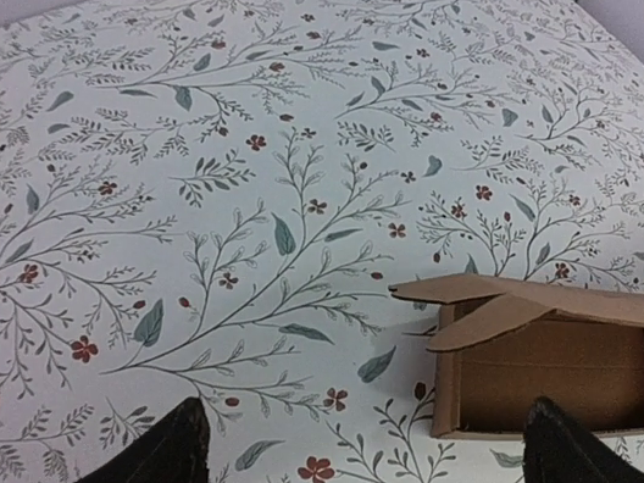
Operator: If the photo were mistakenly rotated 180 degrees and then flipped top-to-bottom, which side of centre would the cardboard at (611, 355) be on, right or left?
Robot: left
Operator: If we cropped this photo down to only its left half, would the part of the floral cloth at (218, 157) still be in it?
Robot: yes
